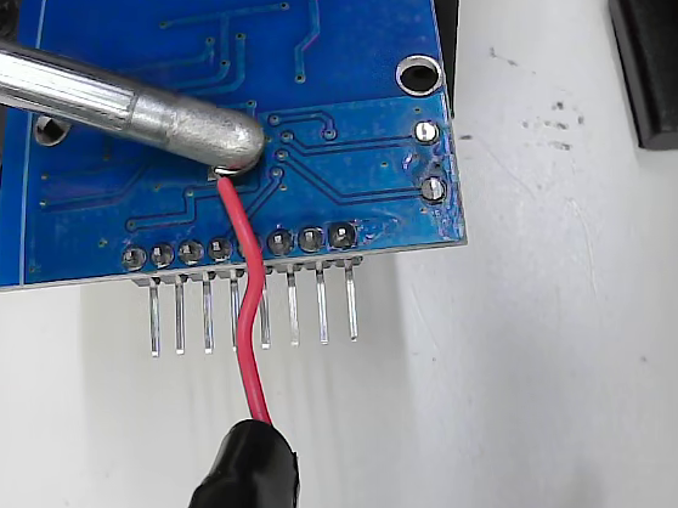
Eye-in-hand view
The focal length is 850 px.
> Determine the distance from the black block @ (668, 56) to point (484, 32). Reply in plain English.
The distance separating the black block @ (668, 56) and point (484, 32) is roughly 5.5 cm.
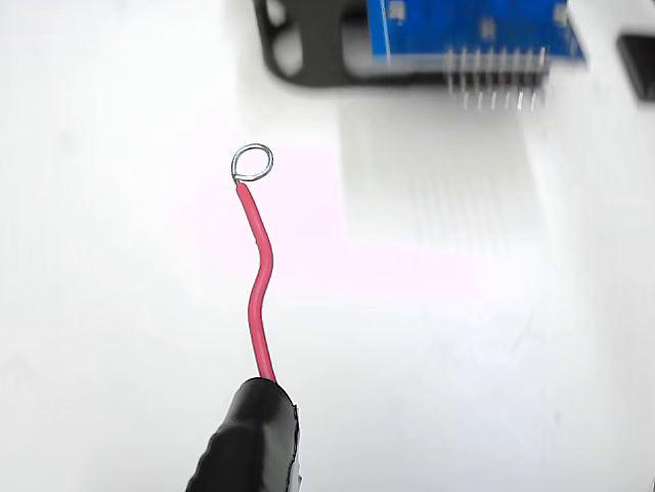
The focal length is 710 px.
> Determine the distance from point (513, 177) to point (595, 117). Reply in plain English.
The distance separating point (513, 177) and point (595, 117) is roughly 6.5 cm.
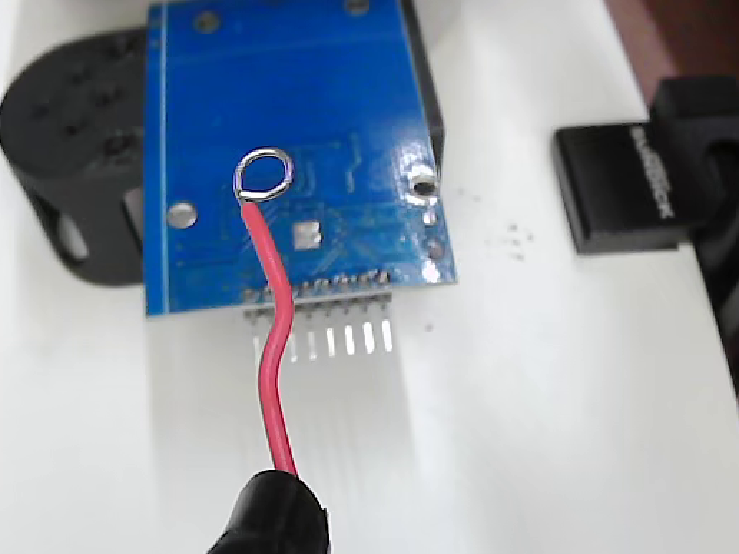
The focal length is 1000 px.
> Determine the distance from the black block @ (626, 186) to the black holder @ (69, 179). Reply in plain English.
The distance separating the black block @ (626, 186) and the black holder @ (69, 179) is roughly 20.2 cm.
